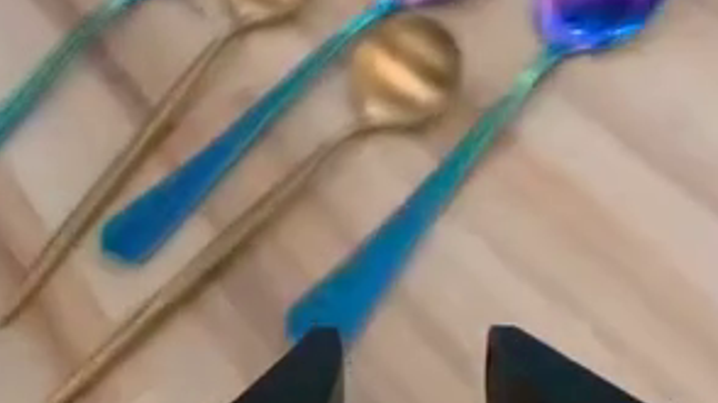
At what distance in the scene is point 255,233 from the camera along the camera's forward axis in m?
0.25

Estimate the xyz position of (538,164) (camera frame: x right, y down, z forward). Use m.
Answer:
(0.058, -0.012, 0.258)

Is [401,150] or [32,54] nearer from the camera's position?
[401,150]

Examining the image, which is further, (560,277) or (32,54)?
(32,54)

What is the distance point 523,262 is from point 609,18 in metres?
0.10

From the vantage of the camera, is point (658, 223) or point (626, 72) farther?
point (626, 72)

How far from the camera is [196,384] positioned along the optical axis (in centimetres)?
22.4

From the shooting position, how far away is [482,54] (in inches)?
11.29

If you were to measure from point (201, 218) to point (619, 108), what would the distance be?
0.472ft

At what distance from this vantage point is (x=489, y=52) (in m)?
0.29

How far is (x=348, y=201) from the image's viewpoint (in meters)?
0.26

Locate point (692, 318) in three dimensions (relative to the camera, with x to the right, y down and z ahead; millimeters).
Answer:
(94, 33, 224)

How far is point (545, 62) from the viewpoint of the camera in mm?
278

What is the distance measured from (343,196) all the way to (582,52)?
0.10 m

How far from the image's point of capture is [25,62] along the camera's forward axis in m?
0.30

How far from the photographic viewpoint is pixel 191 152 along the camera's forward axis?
0.27 m

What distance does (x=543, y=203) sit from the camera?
0.818ft

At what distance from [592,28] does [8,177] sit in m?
0.21

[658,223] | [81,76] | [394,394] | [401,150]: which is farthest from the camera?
[81,76]

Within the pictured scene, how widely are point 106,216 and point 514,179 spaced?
134 mm

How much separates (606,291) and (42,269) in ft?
0.57

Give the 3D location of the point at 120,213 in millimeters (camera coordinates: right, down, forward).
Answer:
(-78, 4, 258)

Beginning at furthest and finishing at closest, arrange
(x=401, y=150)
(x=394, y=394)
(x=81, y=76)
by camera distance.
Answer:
(x=81, y=76), (x=401, y=150), (x=394, y=394)
